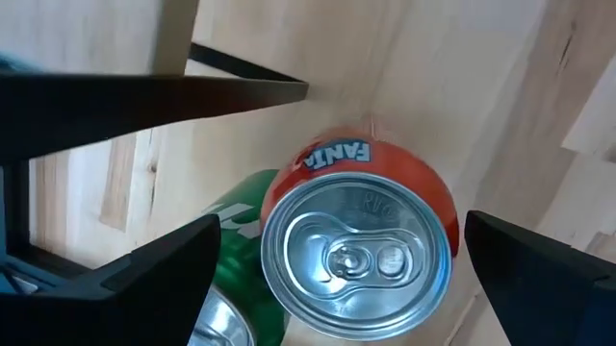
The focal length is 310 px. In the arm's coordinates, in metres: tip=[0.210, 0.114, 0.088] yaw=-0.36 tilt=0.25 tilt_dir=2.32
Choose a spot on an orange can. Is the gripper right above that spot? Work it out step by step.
Orange can: pixel (358, 244)
Where the gripper would land: (338, 229)
Gap right in the picture ≈ 0.009 m
Gap up in the picture ≈ 0.007 m (measured parallel to the ground, though from here the point appears below the landing spot)
Picture right, in the arm's axes = (cos(yaw), sin(yaw)) = (cos(-0.36), sin(-0.36)) = (0.936, -0.352)
Picture up, in the arm's axes = (-sin(yaw), cos(yaw)) = (0.352, 0.936)
Move = gap right · picture right + gap up · picture up = 0.009 · (0.936, -0.352) + 0.007 · (0.352, 0.936) = (0.011, 0.003) m
Target = tip + move = (0.210, 0.114) + (0.011, 0.003) = (0.221, 0.117) m
Length of the move = √(0.011² + 0.003²) = 0.011 m
Lined up (within 0.02 m)? 0.011 < 0.02, so yes
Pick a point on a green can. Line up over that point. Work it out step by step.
Green can: pixel (236, 252)
Where the gripper would land: (338, 229)
Gap right in the picture ≈ -0.034 m
Gap up in the picture ≈ -0.006 m
Picture right, in the arm's axes = (cos(yaw), sin(yaw)) = (cos(-0.36), sin(-0.36)) = (0.936, -0.352)
Picture up, in the arm's axes = (-sin(yaw), cos(yaw)) = (0.352, 0.936)
Move = gap right · picture right + gap up · picture up = -0.034 · (0.936, -0.352) + (-0.006) · (0.352, 0.936) = (-0.034, 0.006) m
Target = tip + move = (0.210, 0.114) + (-0.034, 0.006) = (0.176, 0.120) m
Length of the move = √((-0.034)² + 0.006²) = 0.035 m
Lined up already (within 0.02 m)? 0.035 ≥ 0.02, so no
